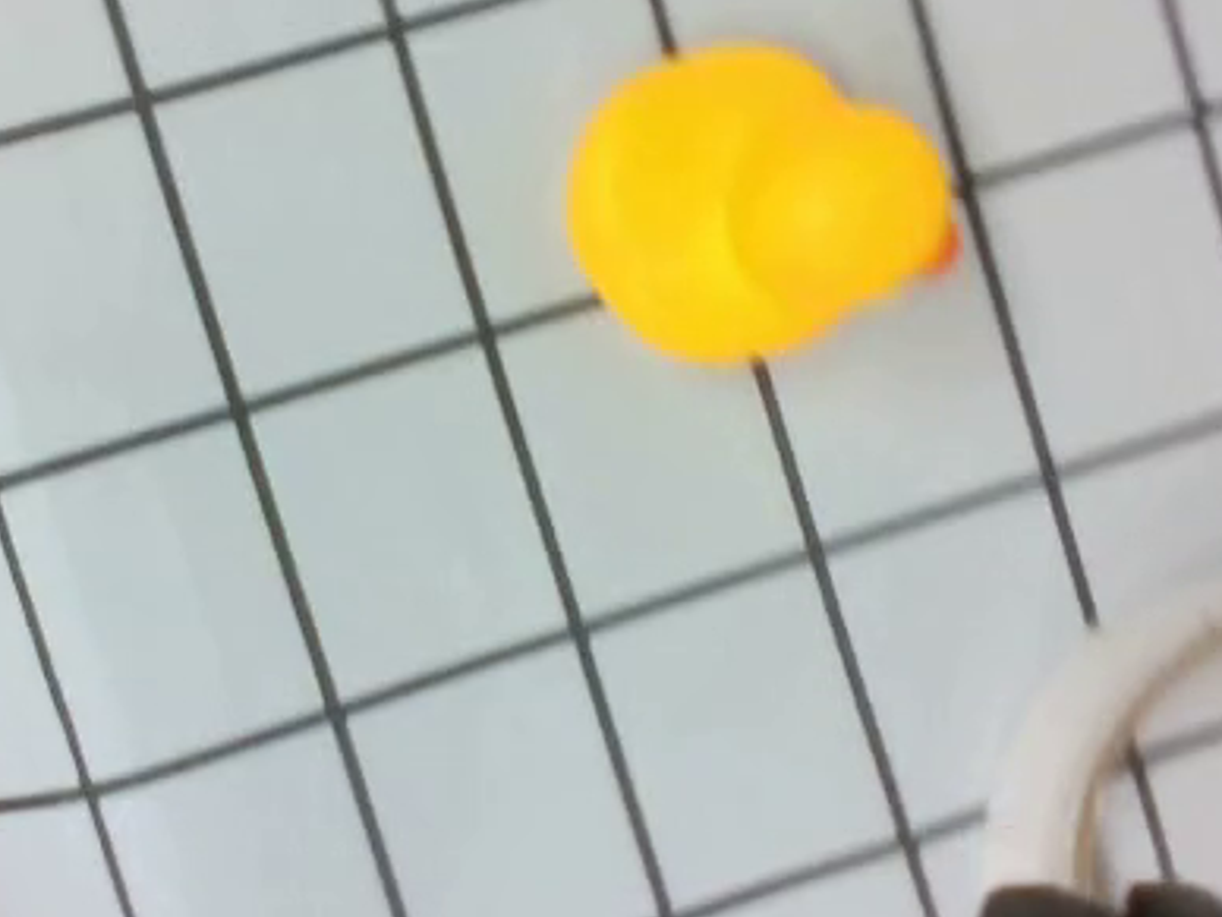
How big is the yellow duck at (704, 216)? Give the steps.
Real span: about 5.3 cm
Edges: (587, 275), (902, 117)
Apparent span = sqrt((902 - 587)^2 + (275 - 117)^2) = 352 px
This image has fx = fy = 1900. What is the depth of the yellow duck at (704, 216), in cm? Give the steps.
Depth = focal length * real span / apparent span = 1900 * 5.3 / 352 = 28.6 cm
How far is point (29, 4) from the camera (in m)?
0.30
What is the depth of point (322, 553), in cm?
30.9
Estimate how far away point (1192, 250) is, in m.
0.32
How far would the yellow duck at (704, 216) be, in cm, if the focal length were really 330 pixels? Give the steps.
Depth = focal length * real span / apparent span = 330 * 5.3 / 352 = 5.0 cm
